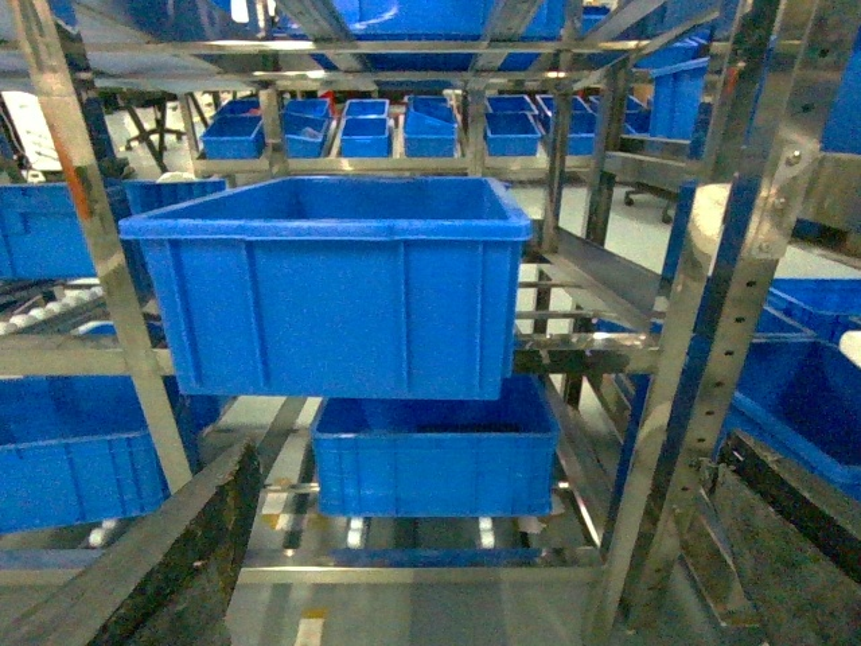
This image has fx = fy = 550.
Gripper needs to go left or right to reach the large blue crate at (303, 285)?
left

Would the hand remain short of the large blue crate at (303, 285) following a 8.8 inches forward move along its axis?
yes

